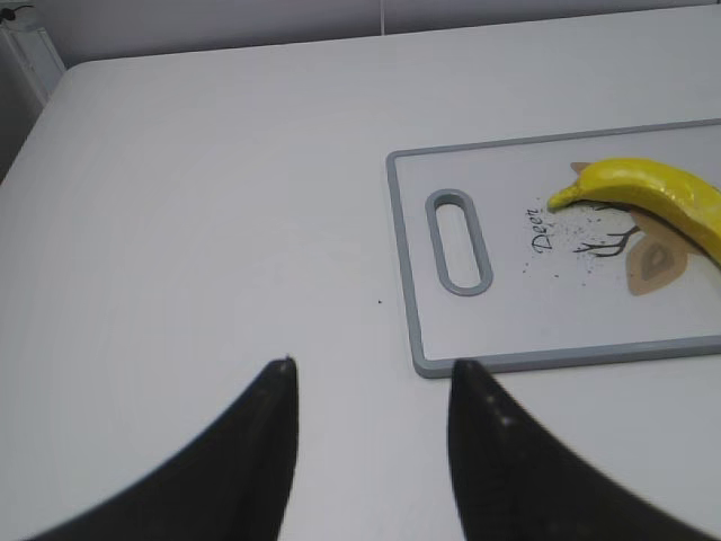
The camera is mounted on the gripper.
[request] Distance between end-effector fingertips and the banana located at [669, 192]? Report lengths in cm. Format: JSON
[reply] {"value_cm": 38.3}
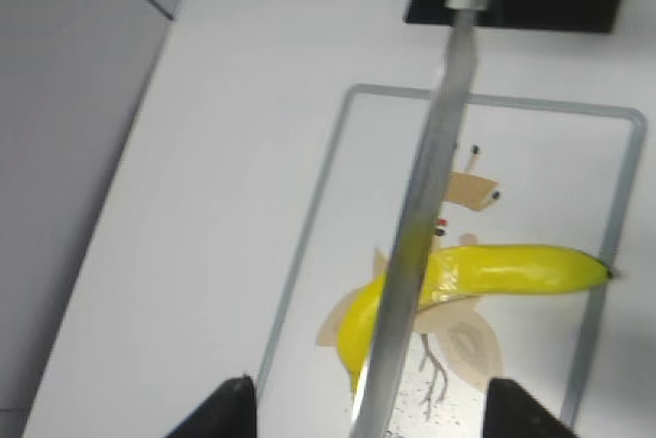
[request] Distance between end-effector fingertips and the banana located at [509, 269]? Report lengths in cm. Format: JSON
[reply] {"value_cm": 26.7}
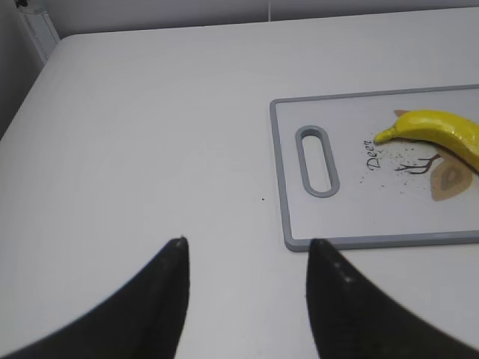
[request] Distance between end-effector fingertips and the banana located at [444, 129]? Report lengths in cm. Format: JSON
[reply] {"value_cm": 38.2}
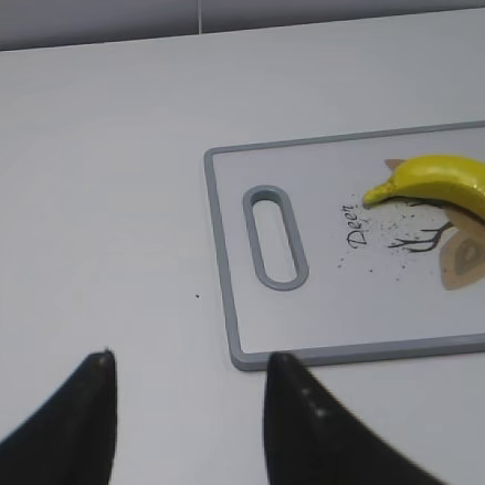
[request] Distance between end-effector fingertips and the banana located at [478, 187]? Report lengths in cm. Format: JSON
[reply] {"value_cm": 38.2}
